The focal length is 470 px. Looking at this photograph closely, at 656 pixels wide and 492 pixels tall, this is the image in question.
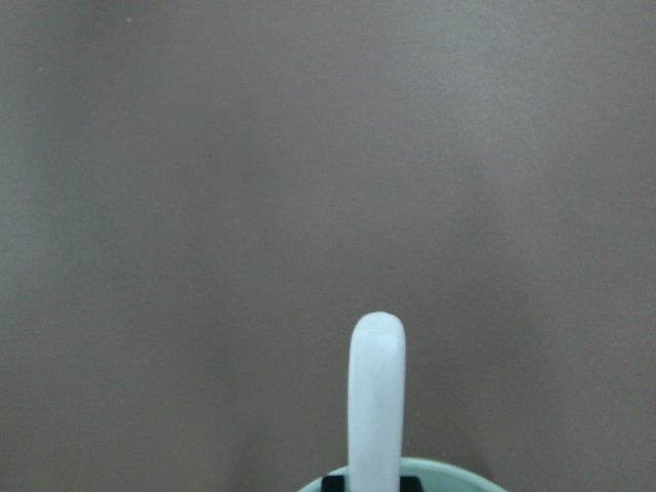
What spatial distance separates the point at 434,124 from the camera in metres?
0.251

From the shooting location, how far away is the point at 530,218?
0.231 meters

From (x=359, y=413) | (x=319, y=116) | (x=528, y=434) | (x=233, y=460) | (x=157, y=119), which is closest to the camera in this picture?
(x=359, y=413)

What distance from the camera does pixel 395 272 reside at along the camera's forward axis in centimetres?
24.1

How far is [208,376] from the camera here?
0.253m

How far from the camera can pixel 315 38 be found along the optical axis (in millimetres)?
277

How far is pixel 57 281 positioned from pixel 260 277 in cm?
13.0

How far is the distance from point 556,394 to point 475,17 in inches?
7.77

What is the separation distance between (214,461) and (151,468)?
3.7 cm

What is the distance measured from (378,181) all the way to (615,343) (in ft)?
0.442

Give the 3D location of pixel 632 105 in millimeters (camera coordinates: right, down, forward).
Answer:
(149, -68, 231)

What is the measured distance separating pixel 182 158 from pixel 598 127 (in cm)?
22.5

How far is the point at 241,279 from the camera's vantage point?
10.21 inches

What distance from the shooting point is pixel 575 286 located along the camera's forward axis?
0.724 ft

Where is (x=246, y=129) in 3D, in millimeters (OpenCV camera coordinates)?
(-48, -67, 276)

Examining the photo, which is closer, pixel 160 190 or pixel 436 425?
pixel 436 425

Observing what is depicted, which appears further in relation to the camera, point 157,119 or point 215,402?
point 157,119

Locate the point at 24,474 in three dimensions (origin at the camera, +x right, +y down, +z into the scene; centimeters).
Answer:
(-17.4, 13.1, 26.8)

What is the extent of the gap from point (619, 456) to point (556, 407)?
31 mm

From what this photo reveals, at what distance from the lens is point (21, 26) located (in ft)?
1.093

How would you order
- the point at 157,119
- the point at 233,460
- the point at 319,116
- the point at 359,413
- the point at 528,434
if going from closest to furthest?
the point at 359,413, the point at 528,434, the point at 233,460, the point at 319,116, the point at 157,119

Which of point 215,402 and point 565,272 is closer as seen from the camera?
point 565,272

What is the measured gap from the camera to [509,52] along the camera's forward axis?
24.9 centimetres
